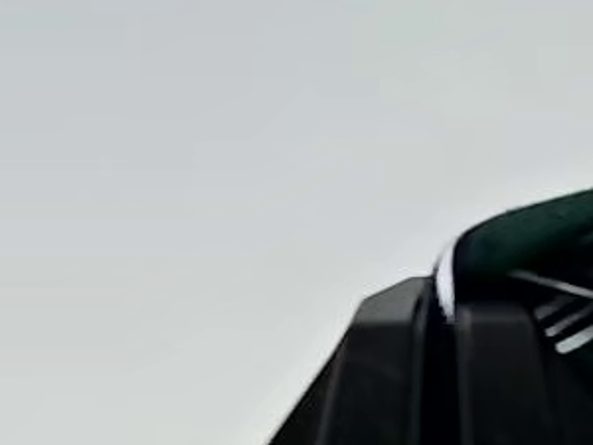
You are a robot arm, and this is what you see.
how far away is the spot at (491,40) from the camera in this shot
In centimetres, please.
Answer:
48.3 cm
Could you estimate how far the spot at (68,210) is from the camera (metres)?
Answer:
0.572 m
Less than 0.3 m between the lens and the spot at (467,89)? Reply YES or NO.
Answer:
NO
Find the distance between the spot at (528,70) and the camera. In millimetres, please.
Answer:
485 mm
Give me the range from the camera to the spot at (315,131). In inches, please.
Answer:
20.6 in
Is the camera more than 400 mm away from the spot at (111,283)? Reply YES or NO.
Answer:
YES
